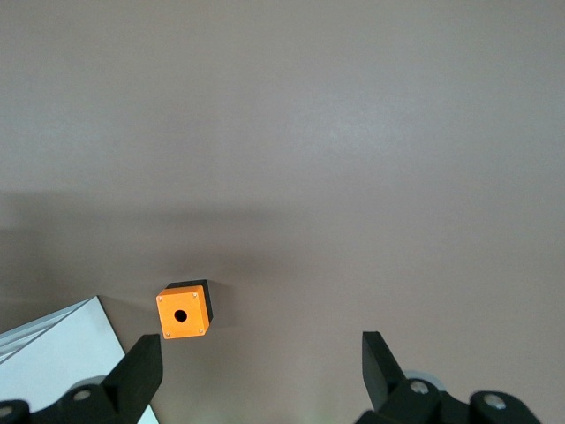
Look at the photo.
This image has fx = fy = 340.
1. Find the real distance, not the image one, between the orange cube at pixel (184,312) and point (21,232).
approximately 340 mm
2. Is point (424,197) in excess of 400 mm from the lens?
yes
3. Tell me the distance from the viewpoint to the orange cube at pixel (184,312).
approximately 578 mm
4. Along the viewing direction, how far away is point (21,232)?
approximately 619 mm
5. More than 1100 mm between the camera and point (350,32)?
no
